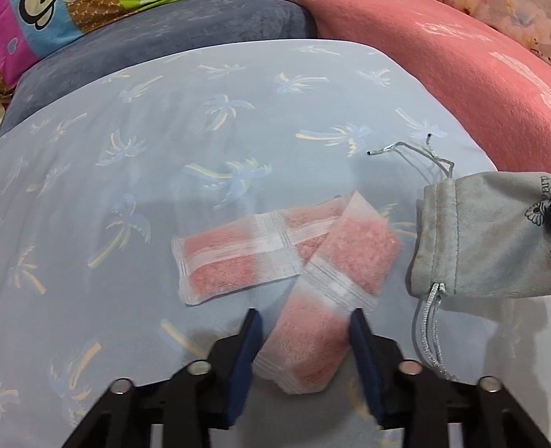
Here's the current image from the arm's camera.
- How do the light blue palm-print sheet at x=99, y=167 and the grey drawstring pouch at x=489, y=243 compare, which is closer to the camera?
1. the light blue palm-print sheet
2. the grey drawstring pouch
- 2
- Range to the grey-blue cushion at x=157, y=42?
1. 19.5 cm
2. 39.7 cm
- 2
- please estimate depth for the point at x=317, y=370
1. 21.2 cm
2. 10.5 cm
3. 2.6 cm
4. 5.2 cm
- 2
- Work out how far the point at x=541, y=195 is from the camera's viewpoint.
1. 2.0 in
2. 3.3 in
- 2
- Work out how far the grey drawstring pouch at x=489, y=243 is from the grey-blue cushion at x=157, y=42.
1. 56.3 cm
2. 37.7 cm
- 1
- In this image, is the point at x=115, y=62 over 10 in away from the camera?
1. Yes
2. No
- 1
